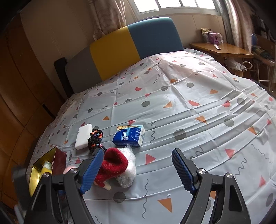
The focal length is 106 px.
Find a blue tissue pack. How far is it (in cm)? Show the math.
Position in the image: (128, 136)
Endpoints: (114, 134), (143, 136)
Apparent span = √((143 − 114)² + (136 − 134)²) = 29 px
True span ≈ 7.7 cm
Depth = focal length × true span ÷ apparent span = 106 × 7.7 ÷ 29 = 28.1 cm
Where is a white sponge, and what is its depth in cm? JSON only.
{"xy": [83, 136], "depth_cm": 32.4}
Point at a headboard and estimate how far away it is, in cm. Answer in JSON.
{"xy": [129, 46], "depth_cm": 68.8}
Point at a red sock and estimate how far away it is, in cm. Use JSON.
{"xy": [112, 163], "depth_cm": 17.2}
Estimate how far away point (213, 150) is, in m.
0.176
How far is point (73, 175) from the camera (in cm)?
6.3
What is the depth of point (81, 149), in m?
0.313
